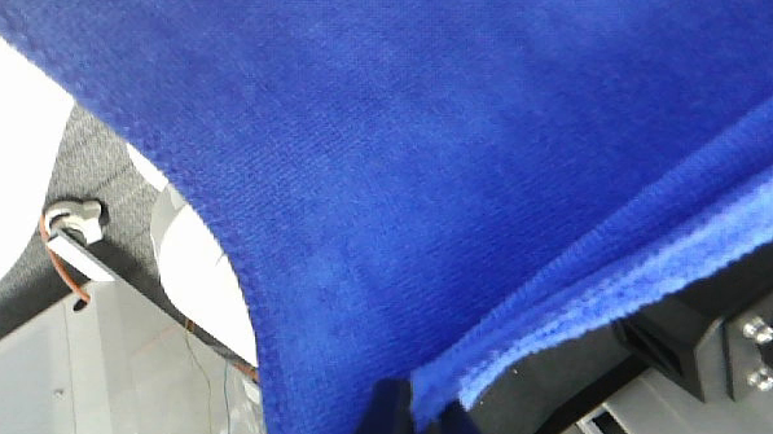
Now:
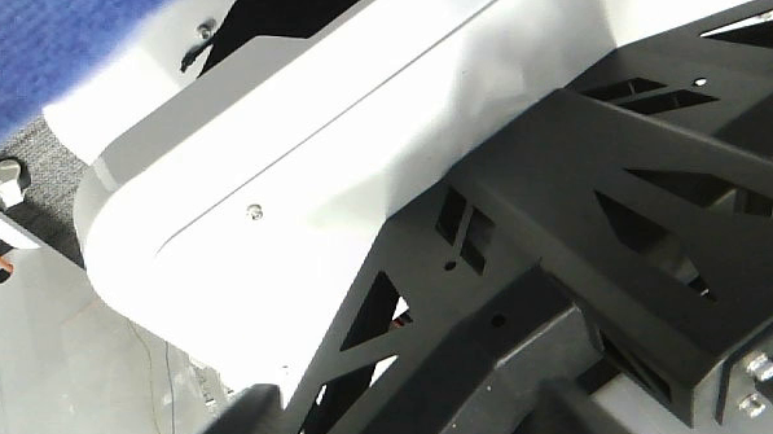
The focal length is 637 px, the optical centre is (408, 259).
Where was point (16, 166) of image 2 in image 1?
[97, 207]
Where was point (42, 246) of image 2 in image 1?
[116, 279]
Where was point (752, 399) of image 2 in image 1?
[761, 373]
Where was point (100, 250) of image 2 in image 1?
[172, 255]
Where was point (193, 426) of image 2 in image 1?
out of view
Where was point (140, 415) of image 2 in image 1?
out of view
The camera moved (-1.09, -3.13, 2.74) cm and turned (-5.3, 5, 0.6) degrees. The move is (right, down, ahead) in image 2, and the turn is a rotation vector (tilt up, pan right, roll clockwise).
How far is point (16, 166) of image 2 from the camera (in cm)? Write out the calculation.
In image 1: (97, 207)
Lens distortion: small
Without the rotation = (97, 207) rotated by (5.3, -5, -0.6) degrees = (20, 147)
Disparity in y = 147 - 166 = -19 px
Pixels from centre = 147 - 259 = -112 px
Depth = (focal length * move down - pixels from centre * move ahead) / disparity = (637 * (-3.13) - (-112) * 2.74) / (-19) = (-1993.81 - (-306.88)) / (-19) = -1686.93 / (-19) = 88.8 cm
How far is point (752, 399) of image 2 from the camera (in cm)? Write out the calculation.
In image 1: (761, 373)
Lens distortion: small
Without the rotation = (761, 373) rotated by (5.3, -5, -0.6) degrees = (689, 306)
Disparity in y = 306 - 399 = -93 px
Pixels from centre = 306 - 259 = 47 px
Depth = (focal length * move down - pixels from centre * move ahead) / disparity = (637 * (-3.13) - 47 * 2.74) / (-93) = (-1993.81 - 128.78) / (-93) = -2122.59 / (-93) = 22.8 cm
